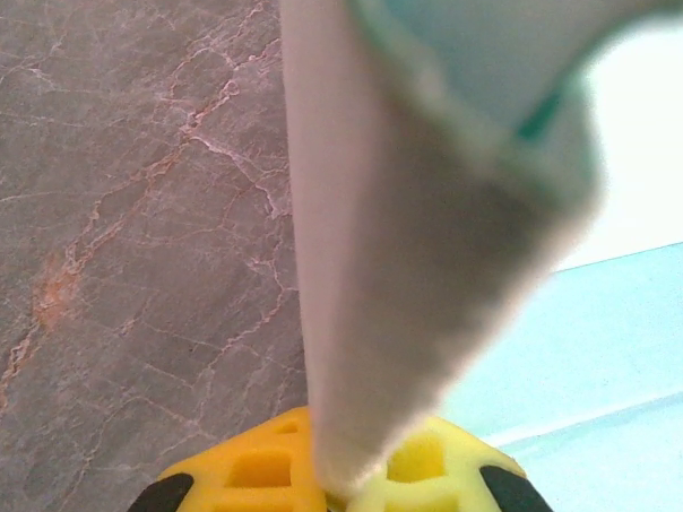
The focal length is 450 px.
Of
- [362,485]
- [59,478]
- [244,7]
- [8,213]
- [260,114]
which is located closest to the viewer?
[362,485]

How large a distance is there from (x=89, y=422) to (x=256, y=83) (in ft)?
0.376

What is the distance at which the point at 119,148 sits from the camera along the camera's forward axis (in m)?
0.135

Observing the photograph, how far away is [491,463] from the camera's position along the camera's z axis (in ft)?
0.213

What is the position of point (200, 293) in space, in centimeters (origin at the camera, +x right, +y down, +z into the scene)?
(-3.7, 1.0, 11.7)

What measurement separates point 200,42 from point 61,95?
50 mm

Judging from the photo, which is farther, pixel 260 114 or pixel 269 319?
pixel 260 114

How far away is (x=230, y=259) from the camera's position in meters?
0.123

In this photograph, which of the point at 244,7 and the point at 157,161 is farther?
the point at 244,7

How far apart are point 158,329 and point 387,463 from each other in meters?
0.070

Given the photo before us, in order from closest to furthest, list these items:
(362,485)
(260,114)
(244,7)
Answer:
(362,485), (260,114), (244,7)

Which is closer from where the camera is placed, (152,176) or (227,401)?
(227,401)

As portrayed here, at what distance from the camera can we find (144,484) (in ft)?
0.318

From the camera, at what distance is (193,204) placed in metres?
0.129

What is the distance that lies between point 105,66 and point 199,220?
0.234ft

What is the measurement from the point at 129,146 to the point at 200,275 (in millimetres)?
50

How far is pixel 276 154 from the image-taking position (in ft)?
0.459

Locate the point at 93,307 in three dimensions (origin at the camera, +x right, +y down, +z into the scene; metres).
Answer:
(-0.064, 0.013, 0.113)

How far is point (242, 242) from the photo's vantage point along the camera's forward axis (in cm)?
12.5

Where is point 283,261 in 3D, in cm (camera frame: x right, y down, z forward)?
(-1.6, 0.2, 12.4)

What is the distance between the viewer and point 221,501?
58 mm

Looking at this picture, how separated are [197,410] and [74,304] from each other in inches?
1.70

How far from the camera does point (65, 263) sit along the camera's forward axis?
0.384 feet
